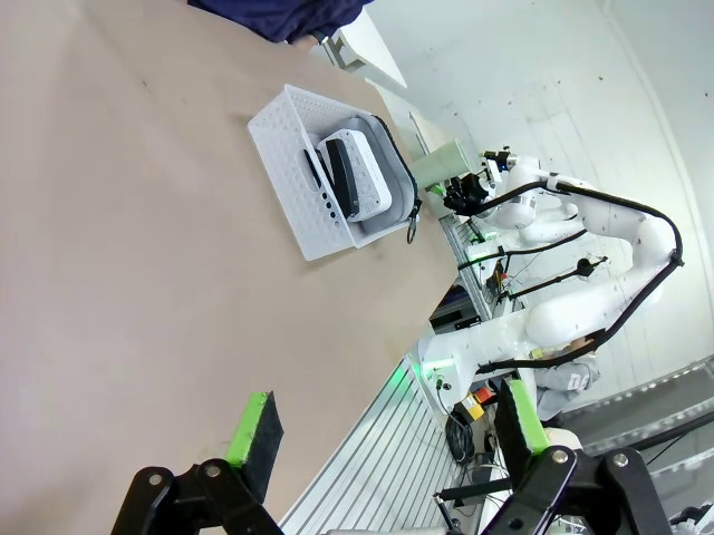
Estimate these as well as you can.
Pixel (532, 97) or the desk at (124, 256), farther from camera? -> Pixel (532, 97) sits farther back.
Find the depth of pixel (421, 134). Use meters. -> Somewhere near 2.048 m.
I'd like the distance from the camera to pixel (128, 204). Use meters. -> I'd estimate 0.293 m.
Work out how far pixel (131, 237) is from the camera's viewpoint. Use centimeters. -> Roughly 28.6 cm.
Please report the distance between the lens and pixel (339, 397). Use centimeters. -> Roughly 45.1 cm.
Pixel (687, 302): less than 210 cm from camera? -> no
